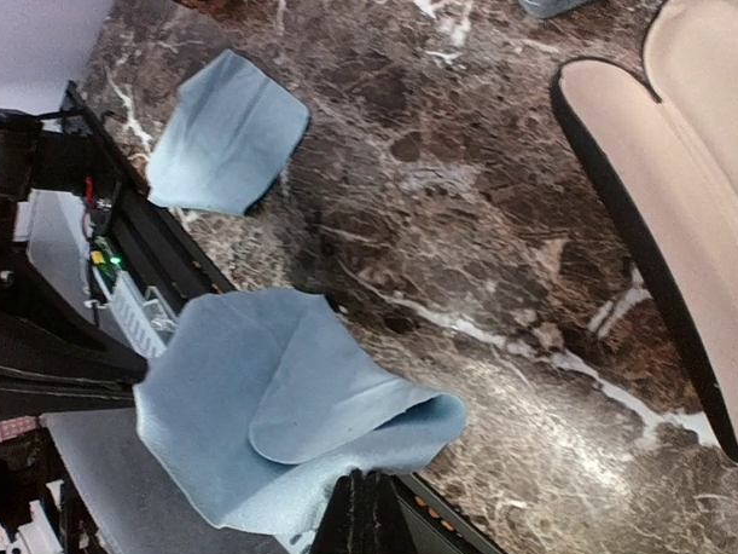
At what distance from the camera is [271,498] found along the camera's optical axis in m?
0.102

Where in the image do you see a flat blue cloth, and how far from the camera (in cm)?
(226,133), 25.8 cm

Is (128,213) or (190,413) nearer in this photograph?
(190,413)

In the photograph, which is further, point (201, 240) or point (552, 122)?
point (201, 240)

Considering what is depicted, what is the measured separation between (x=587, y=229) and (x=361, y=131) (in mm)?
122

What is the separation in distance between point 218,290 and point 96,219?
0.649 ft

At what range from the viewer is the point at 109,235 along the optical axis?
0.346 meters

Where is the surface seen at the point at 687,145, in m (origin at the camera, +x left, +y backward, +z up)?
(-0.124, -0.123, 0.051)

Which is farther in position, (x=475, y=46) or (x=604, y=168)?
(x=475, y=46)

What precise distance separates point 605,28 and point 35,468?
3.033ft

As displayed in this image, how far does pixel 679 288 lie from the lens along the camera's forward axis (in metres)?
0.098

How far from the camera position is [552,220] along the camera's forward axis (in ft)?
0.533

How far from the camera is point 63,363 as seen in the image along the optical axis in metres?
0.096

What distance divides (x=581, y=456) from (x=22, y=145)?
47.5 centimetres

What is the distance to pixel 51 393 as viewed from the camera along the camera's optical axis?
93 mm

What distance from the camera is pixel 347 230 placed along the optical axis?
0.213 metres

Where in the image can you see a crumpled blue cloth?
(277,408)

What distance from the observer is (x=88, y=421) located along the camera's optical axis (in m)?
0.398

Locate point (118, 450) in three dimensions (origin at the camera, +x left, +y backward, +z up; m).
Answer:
(0.265, -0.357, -0.183)
